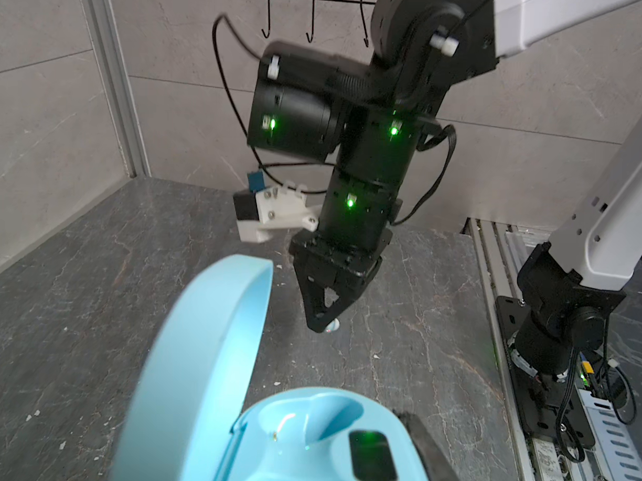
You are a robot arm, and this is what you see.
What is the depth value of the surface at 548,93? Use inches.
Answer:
22.4 in
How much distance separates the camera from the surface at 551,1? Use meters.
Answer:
0.193 m
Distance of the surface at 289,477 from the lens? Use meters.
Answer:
0.067 m
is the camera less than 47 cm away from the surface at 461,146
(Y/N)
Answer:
N
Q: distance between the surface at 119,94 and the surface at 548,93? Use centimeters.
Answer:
79.1 cm
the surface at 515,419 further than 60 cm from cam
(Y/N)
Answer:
N
